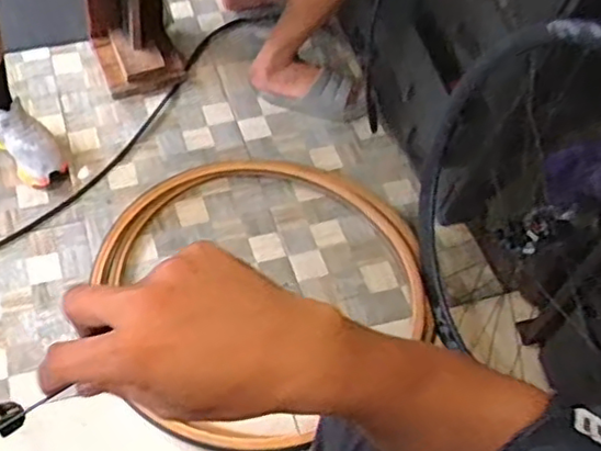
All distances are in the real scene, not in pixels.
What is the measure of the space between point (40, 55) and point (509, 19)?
108.2 cm

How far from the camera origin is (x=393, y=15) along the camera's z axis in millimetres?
1467

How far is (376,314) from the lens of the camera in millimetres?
1393

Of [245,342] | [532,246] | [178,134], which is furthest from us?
[178,134]

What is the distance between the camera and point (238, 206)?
1.522 m

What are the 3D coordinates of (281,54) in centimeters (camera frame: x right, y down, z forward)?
(-5.1, -38.2, 161.3)

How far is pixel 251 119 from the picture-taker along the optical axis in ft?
5.437

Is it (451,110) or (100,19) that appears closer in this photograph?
(451,110)

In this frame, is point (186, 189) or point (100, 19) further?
point (100, 19)

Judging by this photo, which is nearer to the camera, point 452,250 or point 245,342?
point 245,342

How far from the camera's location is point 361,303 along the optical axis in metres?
1.409

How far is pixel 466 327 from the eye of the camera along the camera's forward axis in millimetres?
1435

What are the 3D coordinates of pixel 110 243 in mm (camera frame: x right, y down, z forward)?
(-401, 37, 1418)

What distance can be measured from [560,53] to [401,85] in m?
0.457

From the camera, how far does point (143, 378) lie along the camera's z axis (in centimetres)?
31.6

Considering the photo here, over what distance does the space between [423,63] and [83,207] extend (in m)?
0.758

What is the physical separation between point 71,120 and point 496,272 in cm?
99.0

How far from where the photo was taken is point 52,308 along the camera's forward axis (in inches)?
51.56

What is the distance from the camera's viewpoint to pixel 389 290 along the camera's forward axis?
1398 millimetres

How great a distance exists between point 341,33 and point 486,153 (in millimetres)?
670

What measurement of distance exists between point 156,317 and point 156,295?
0.042ft

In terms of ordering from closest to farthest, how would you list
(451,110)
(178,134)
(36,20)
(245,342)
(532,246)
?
(245,342), (532,246), (451,110), (178,134), (36,20)

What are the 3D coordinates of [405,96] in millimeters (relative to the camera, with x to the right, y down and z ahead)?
(214, -271, 1556)
